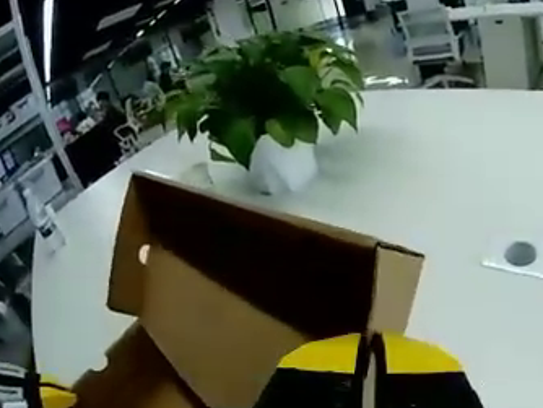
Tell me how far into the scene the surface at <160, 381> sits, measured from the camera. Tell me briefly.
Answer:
Somewhere near 37 centimeters.
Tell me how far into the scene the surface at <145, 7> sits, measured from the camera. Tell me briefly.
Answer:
Somewhere near 520 centimeters.
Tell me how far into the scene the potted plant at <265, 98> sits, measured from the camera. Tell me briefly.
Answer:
Somewhere near 55 centimeters.
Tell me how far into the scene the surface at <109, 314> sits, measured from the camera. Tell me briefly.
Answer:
Somewhere near 56 centimeters.
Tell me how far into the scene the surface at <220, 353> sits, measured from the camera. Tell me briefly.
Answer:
Somewhere near 22 centimeters.
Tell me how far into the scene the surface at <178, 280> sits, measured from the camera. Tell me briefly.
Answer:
Somewhere near 29 centimeters.
